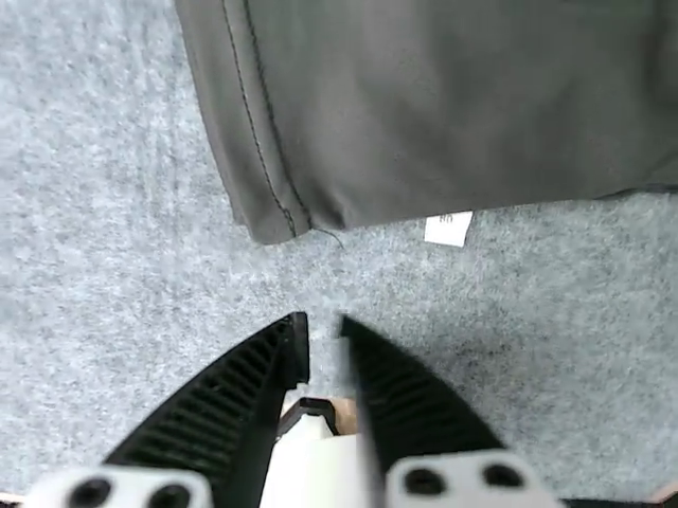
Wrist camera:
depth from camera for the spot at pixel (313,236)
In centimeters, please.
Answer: I'd say 18.5 centimeters.
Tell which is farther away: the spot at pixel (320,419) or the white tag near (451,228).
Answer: My answer is the spot at pixel (320,419).
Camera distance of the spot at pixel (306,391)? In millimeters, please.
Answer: Somewhere near 217 millimeters.
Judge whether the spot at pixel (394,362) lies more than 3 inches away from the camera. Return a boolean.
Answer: True
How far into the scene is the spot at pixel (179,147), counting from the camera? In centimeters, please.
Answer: It's roughly 17.1 centimeters from the lens.
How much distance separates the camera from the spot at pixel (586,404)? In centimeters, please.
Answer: The spot at pixel (586,404) sits about 21.9 centimeters away.
